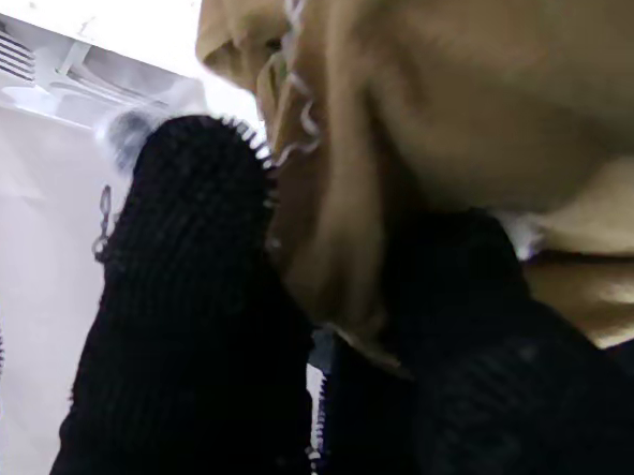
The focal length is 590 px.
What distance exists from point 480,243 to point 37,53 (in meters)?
0.529

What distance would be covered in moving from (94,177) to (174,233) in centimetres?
55.1

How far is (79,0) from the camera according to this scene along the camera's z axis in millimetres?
415

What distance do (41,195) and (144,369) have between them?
0.505 meters

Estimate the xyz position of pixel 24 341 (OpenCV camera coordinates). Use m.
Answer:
(-0.268, 0.095, 0.495)

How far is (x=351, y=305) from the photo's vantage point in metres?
0.088

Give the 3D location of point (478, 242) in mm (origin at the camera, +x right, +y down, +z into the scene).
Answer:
(21, 1, 84)

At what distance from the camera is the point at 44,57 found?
0.510 m

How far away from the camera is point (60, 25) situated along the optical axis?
1.513ft

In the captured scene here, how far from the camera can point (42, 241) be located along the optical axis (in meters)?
0.515

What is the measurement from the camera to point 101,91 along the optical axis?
1.895 feet

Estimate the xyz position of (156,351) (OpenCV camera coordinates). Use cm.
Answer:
(-2.0, 1.4, 6.9)

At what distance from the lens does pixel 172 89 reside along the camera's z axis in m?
0.669

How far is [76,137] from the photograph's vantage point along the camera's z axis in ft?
1.803

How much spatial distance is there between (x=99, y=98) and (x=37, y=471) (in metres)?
0.372

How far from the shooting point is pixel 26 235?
1.634 feet
